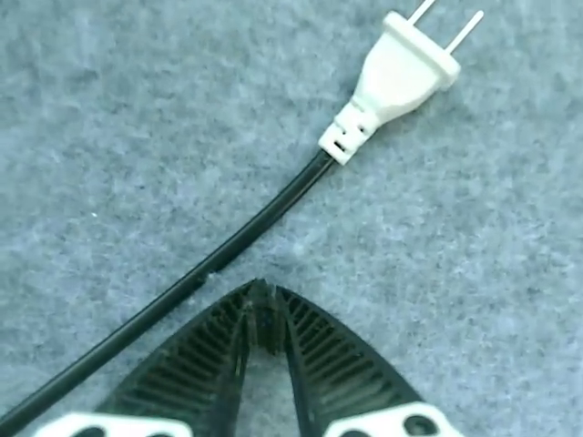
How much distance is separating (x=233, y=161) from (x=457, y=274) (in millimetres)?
79

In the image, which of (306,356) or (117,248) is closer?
(306,356)

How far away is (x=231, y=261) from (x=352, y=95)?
0.065m

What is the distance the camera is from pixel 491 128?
0.130 m

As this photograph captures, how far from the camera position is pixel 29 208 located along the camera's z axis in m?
0.130

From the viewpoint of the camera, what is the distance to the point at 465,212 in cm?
13.0

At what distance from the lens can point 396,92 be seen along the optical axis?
0.113 m

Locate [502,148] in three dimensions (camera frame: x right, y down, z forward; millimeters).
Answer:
(63, -22, 130)

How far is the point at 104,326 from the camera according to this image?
12.9 centimetres

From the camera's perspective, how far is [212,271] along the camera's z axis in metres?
0.128

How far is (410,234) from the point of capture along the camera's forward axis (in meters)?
0.129

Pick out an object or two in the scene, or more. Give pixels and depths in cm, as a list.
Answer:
- loose white plug [398, 68]: 11.2 cm

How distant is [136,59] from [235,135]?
0.039 meters

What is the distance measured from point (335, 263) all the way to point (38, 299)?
94mm

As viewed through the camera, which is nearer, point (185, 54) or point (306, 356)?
point (306, 356)

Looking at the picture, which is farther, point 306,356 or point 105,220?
point 105,220

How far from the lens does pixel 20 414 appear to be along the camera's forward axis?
12.6 cm

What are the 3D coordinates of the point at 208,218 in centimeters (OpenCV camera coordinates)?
(-3.0, 0.0, 12.9)
